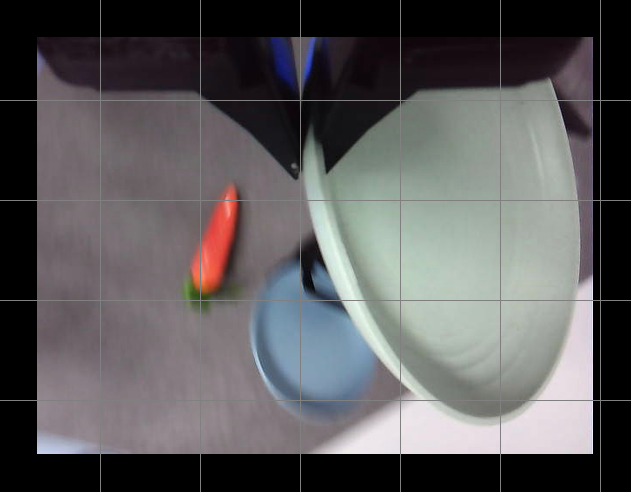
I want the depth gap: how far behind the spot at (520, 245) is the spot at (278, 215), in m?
0.318m
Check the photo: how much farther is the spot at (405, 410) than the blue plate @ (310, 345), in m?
0.291m
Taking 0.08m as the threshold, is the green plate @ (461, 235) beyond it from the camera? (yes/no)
yes
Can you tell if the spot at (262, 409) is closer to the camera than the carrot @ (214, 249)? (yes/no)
no
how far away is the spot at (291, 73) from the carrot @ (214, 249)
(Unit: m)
0.423m
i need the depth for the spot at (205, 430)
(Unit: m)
0.821m
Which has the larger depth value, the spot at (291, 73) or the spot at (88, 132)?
the spot at (88, 132)
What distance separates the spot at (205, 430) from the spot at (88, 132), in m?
0.642m
